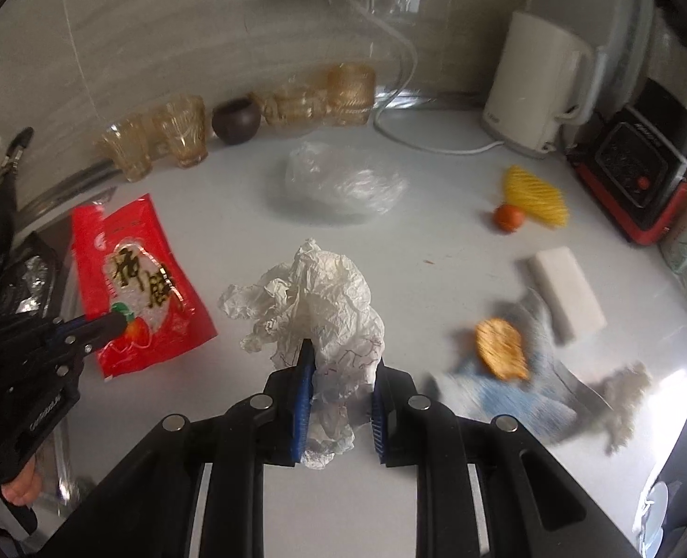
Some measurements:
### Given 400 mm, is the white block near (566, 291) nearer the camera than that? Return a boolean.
True

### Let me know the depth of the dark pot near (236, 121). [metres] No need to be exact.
It's 0.33 m away.

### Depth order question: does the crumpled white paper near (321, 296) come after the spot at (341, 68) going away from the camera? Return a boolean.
False

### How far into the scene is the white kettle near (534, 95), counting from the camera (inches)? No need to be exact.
Around 12 in.

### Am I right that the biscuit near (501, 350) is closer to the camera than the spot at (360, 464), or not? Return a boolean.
False

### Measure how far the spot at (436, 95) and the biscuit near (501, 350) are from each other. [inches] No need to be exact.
Estimated: 19 in.

